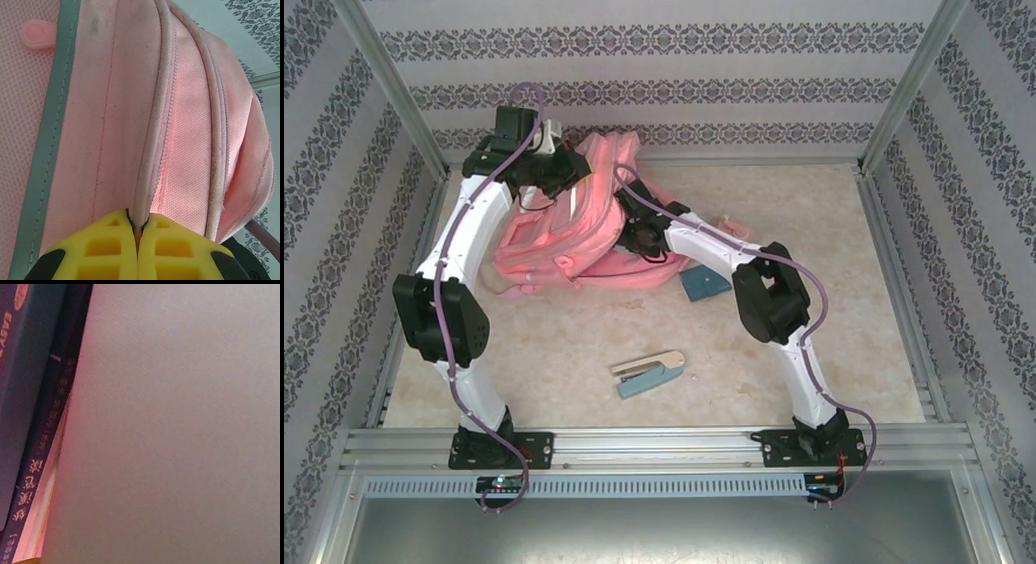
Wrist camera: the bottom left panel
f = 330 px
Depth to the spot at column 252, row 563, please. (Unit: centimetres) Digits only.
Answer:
5.7
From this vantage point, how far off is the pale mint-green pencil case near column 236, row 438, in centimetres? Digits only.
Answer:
5.8
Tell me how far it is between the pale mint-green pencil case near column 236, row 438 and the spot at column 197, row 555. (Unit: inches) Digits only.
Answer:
0.9
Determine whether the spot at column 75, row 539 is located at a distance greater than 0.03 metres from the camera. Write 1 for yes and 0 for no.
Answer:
1
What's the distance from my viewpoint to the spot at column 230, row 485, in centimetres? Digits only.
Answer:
5.8
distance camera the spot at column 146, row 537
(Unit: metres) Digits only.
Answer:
0.064
